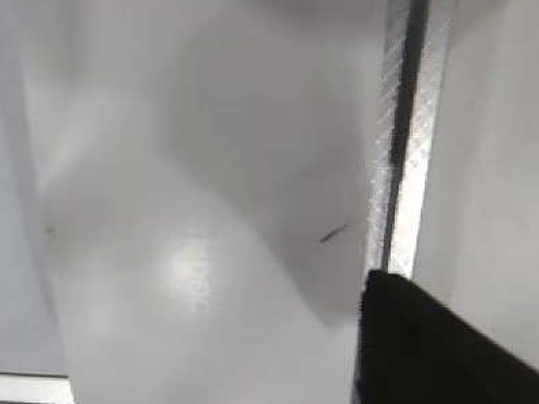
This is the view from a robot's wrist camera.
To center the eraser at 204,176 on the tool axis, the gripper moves 0.3 inches to the right and 0.9 inches up.
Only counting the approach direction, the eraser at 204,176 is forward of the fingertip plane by 0.4 inches.
